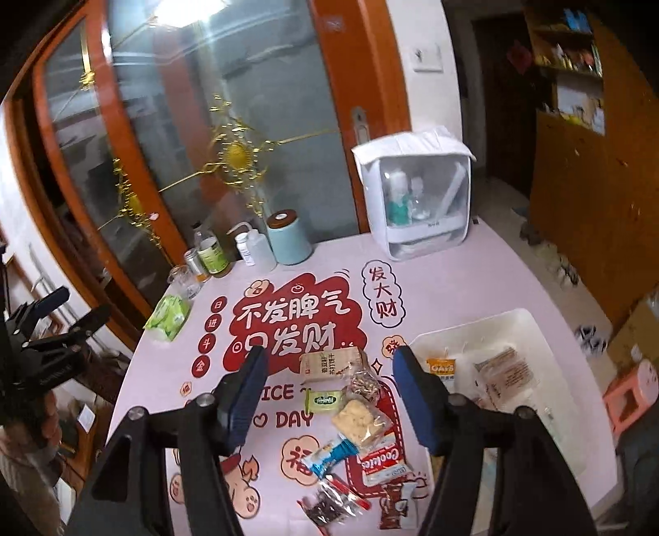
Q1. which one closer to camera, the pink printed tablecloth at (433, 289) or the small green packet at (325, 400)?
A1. the small green packet

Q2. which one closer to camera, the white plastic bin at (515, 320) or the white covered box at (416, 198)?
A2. the white plastic bin

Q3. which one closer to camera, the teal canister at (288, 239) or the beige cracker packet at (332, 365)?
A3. the beige cracker packet

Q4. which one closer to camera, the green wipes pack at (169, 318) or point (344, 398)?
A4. point (344, 398)

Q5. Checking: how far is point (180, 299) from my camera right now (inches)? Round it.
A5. about 25 in

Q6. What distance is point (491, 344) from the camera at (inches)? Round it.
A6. about 16 in

